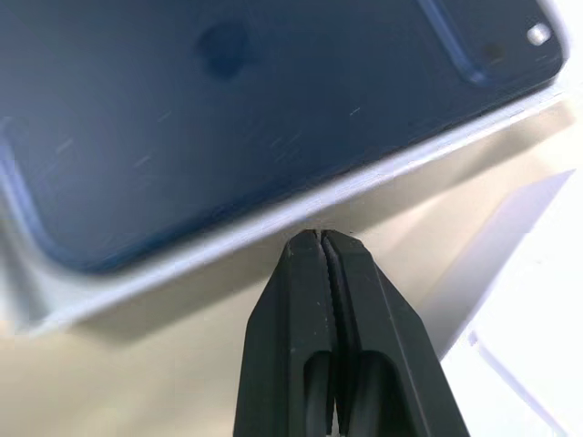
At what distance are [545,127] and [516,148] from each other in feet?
0.06

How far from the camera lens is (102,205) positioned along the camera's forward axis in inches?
3.33

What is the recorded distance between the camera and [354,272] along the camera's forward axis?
0.07 metres

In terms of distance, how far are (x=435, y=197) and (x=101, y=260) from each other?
0.361 ft

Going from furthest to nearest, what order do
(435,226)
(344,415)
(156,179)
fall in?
1. (435,226)
2. (156,179)
3. (344,415)

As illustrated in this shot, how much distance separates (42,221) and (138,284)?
0.03 meters

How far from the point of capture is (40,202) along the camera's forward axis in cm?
8.3

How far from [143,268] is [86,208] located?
0.02m

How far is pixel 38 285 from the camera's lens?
0.289ft

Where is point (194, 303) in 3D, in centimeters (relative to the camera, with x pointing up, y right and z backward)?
(-2.4, -2.6, -10.1)

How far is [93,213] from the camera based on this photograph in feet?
0.28

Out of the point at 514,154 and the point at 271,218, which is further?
the point at 514,154

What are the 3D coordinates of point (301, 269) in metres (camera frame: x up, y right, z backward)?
(-0.010, 0.003, -0.074)

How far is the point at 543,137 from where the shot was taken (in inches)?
5.75

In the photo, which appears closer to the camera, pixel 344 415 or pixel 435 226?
pixel 344 415

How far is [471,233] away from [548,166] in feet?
0.16

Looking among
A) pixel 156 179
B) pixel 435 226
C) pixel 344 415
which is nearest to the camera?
pixel 344 415

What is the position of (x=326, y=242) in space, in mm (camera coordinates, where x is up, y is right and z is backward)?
(-6, 9, -84)

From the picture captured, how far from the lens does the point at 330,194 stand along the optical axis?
0.11 m

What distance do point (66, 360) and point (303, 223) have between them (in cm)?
7.5

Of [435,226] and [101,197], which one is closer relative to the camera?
[101,197]

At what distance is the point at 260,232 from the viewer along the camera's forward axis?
99 millimetres

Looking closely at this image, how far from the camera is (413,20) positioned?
4.29 inches
